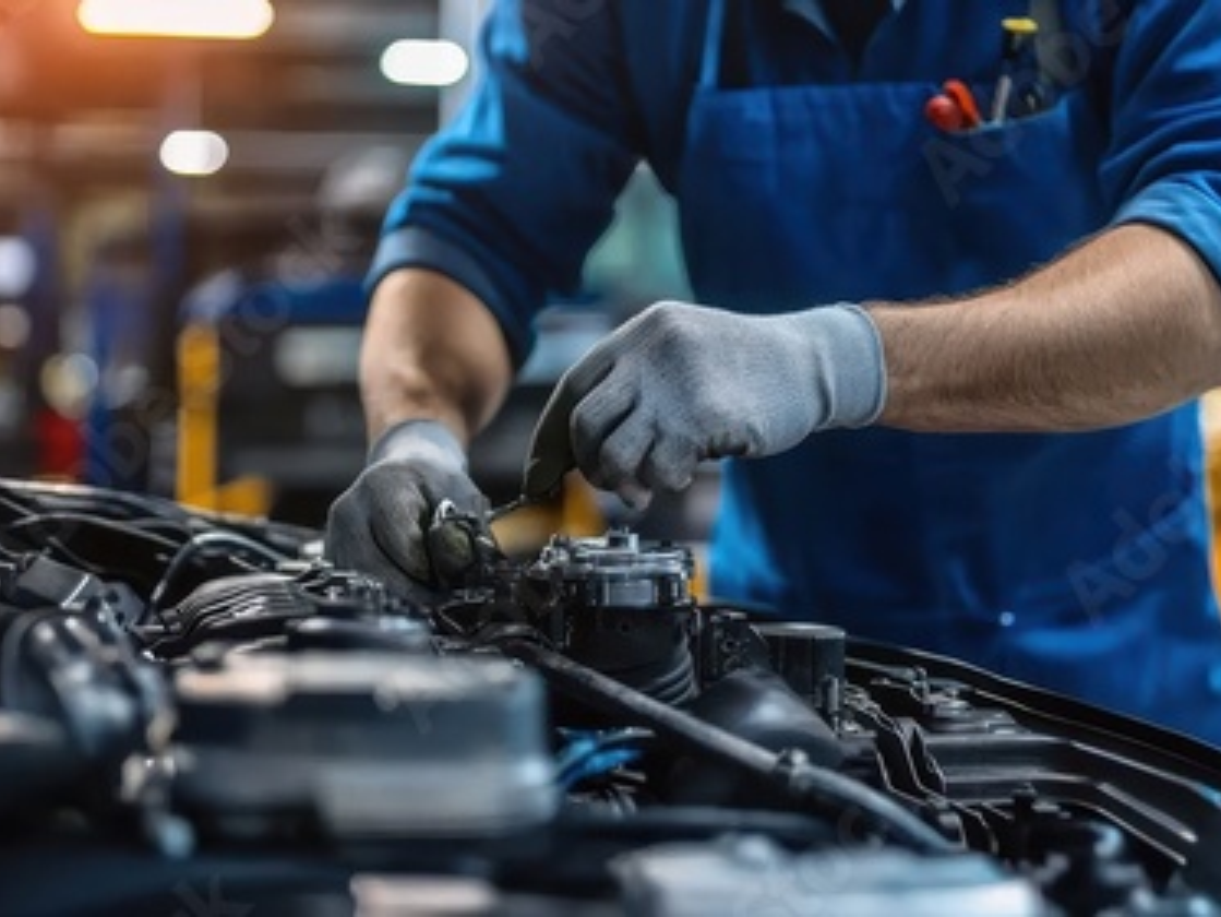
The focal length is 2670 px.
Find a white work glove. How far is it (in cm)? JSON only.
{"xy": [705, 394], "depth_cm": 157.1}
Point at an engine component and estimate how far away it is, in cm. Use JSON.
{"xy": [364, 745], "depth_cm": 109.1}
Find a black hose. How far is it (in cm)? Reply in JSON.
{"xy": [734, 751], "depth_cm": 129.4}
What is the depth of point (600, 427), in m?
1.578
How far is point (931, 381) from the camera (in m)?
1.694
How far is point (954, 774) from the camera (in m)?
1.420
